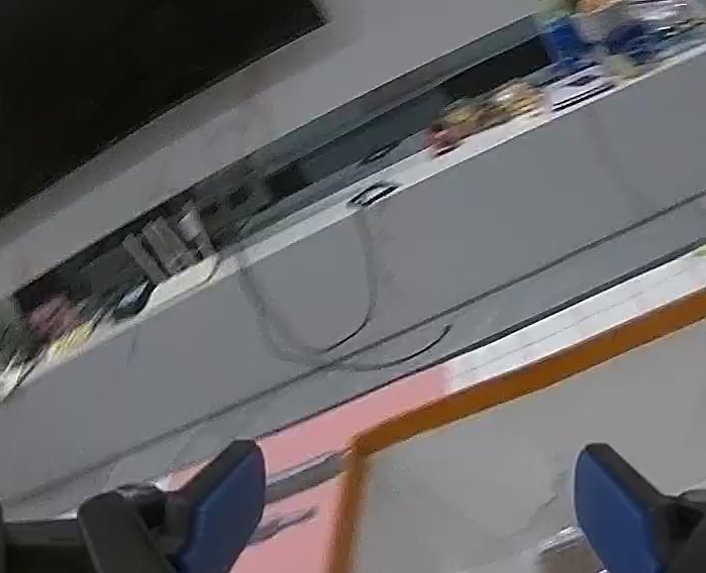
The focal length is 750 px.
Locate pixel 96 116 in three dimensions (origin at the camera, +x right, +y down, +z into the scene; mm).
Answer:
(-611, -398, 1700)

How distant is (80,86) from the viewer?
1.673 metres

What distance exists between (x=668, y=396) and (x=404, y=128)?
1501 mm

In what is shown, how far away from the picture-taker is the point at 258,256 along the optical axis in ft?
5.433

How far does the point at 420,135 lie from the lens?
1798mm

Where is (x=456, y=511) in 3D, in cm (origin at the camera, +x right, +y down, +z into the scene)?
(5.2, 11.7, 37.9)

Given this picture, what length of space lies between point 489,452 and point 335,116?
149.4 cm

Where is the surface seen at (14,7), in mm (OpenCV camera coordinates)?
(-819, -657, 1602)

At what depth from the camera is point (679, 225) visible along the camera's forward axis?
1484 mm

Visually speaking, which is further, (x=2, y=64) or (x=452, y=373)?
(x=2, y=64)

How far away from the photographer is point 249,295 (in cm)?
167.1

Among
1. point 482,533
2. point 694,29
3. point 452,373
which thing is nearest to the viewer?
point 482,533

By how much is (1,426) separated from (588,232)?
1555 millimetres

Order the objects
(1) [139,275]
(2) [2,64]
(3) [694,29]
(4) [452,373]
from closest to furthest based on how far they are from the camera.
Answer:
(4) [452,373] → (3) [694,29] → (2) [2,64] → (1) [139,275]

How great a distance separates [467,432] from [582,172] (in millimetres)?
1269

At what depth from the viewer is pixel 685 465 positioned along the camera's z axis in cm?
35.7

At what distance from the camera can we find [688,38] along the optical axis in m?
1.464

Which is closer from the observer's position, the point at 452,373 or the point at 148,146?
the point at 452,373

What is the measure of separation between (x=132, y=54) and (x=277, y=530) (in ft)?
4.544

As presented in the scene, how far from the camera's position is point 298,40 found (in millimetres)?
1694

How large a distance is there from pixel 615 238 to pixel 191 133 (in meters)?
1.019

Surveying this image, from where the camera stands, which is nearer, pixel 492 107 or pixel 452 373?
pixel 452 373

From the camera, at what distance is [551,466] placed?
0.362 m
